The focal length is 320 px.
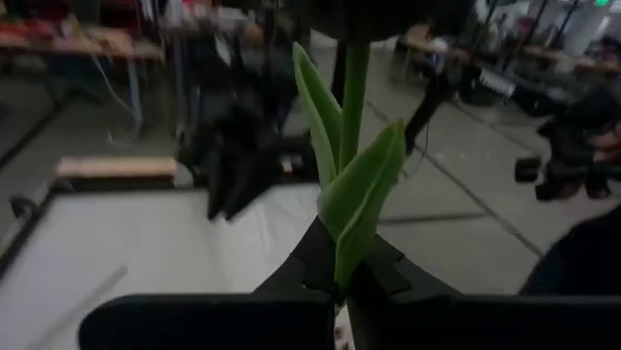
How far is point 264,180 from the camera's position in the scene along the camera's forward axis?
366mm

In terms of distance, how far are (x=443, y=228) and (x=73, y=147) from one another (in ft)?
9.730

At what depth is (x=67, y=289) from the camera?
1.926ft

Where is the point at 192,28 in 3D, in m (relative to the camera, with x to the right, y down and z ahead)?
(-0.907, -1.127, 2.357)

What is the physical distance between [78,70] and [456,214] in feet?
13.000

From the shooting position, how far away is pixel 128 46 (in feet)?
8.044

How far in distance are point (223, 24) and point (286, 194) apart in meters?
2.023

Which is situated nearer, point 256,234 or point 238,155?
point 238,155

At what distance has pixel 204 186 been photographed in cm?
90.9

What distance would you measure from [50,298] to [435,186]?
2690 millimetres

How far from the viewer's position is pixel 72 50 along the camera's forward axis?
90.61 inches

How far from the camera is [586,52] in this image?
3.873 m

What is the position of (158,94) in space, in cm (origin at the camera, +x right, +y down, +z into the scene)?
(-176.9, -95.4, 358.8)

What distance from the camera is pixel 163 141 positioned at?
9.152 feet

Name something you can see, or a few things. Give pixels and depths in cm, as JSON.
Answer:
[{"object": "thin green leafy flower stem", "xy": [351, 146], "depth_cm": 8.4}]

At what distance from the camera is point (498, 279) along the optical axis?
1912 mm

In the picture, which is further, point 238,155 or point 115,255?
point 115,255

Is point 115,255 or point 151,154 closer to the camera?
point 115,255
